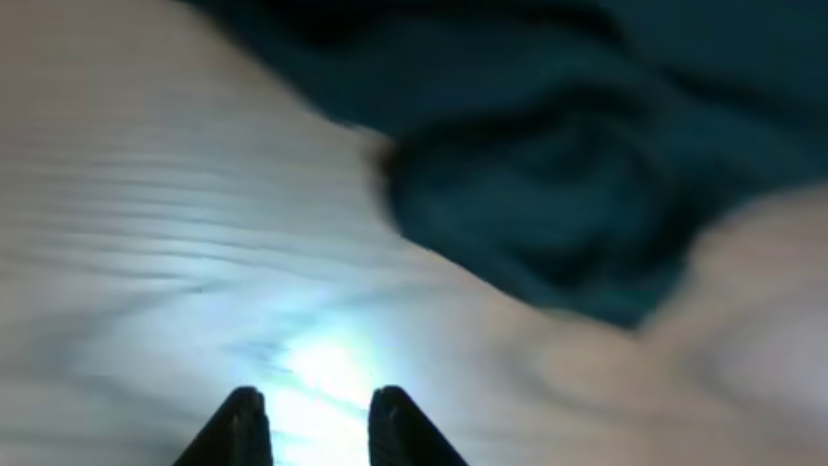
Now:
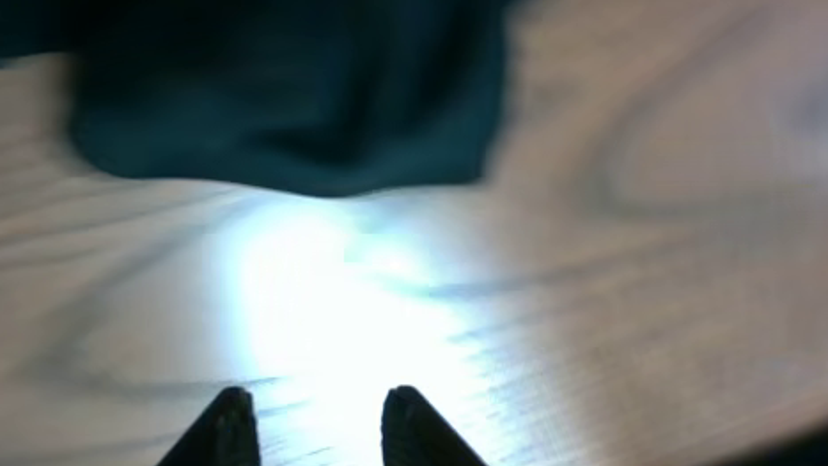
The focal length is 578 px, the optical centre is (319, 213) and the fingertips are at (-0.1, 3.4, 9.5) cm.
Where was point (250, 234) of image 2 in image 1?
[456, 308]
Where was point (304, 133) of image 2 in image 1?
[541, 255]
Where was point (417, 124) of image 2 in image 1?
[627, 276]
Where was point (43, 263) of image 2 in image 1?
[296, 274]
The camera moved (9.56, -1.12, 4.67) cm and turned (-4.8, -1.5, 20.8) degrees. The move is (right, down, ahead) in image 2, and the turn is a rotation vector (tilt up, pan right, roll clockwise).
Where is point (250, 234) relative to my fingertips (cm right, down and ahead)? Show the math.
Match in image 1: (456, 308)
Lens distortion: small
Corrected for the turn = (456, 308) rotated by (4.8, 1.5, -20.8) degrees = (487, 203)
Disparity in x = 487 - 250 = 237 px
Pixels from centre = 487 - 319 = 168 px
Depth = (focal length * move right - pixels from centre * move ahead) / disparity = (578 * 9.56 - 168 * 4.67) / 237 = (5525.68 - 784.56) / 237 = 4741.12 / 237 = 20.0 cm
Right of the camera = (x - centre x) * depth / focal length = (250 - 319) * 20.0 / 578 = -2.4 cm
Down from the camera = (y - centre y) * depth / focal length = (234 - 213) * 20.0 / 578 = 0.7 cm
Offset = (right, down, depth) - fingertips = (-2.4, 0.7, 20.0) - (-0.1, 3.4, 9.5) = (-2.3, -2.7, 10.5) cm
Between the fingers? no
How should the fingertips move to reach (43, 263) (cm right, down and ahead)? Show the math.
Match in image 1: (296, 274)
Lens distortion: small
Corrected for the turn = (296, 274) rotated by (4.8, 1.5, -20.8) degrees = (325, 228)
Disparity in x = 325 - 43 = 282 px
Pixels from centre = 325 - 319 = 6 px
Depth = (focal length * move right - pixels from centre * move ahead) / disparity = (578 * 9.56 - 6 * 4.67) / 282 = (5525.68 - 28.02) / 282 = 5497.66 / 282 = 19.5 cm
Right of the camera = (x - centre x) * depth / focal length = (43 - 319) * 19.5 / 578 = -9.3 cm
Down from the camera = (y - centre y) * depth / focal length = (263 - 213) * 19.5 / 578 = 1.7 cm
Offset = (right, down, depth) - fingertips = (-9.3, 1.7, 19.5) - (-0.1, 3.4, 9.5) = (-9.2, -1.7, 10.0) cm
Between the fingers? no
